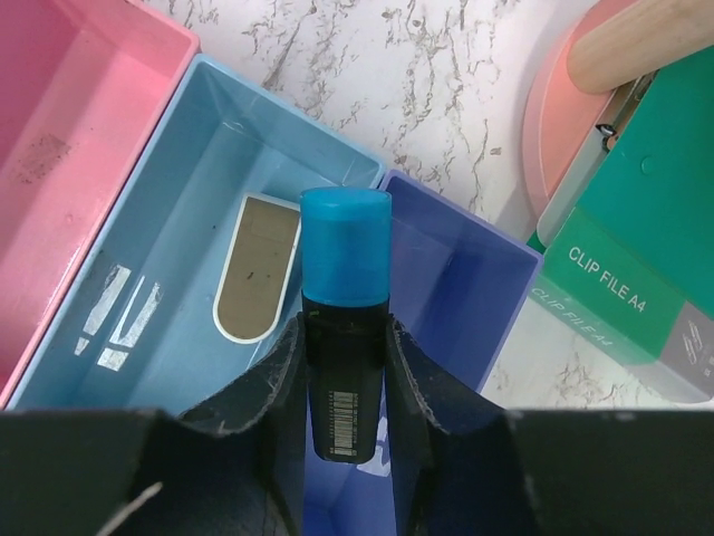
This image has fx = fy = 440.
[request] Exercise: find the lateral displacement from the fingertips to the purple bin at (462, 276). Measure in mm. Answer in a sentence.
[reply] The sideways correction needed to align the end effector with the purple bin at (462, 276) is 57mm right.
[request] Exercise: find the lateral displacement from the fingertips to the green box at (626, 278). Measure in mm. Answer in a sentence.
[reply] The sideways correction needed to align the end effector with the green box at (626, 278) is 133mm right.
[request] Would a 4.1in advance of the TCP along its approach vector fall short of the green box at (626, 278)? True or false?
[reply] false
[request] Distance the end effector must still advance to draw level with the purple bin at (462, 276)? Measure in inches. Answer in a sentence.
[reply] Along the tool axis, the purple bin at (462, 276) sits beyond the tool tip by 2.3in.
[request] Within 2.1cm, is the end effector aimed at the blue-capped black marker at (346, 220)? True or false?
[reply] false
